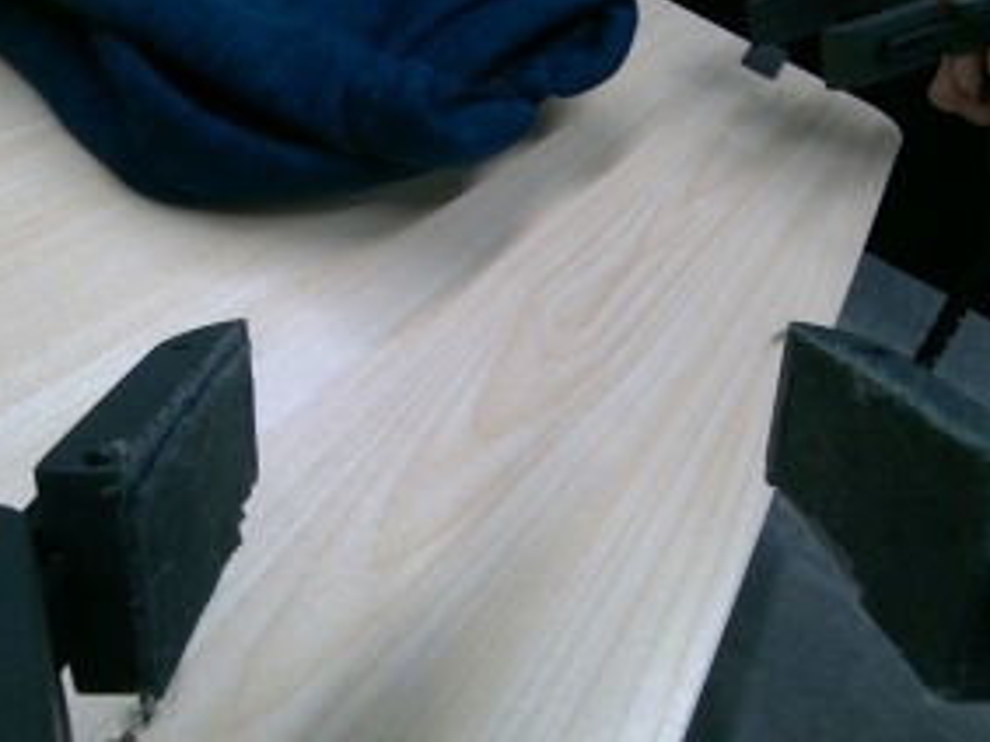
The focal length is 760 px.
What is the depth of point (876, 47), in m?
0.278
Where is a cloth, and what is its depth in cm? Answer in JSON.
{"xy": [274, 50], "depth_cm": 20.6}
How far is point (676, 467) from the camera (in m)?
0.197
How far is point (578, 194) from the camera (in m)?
0.276
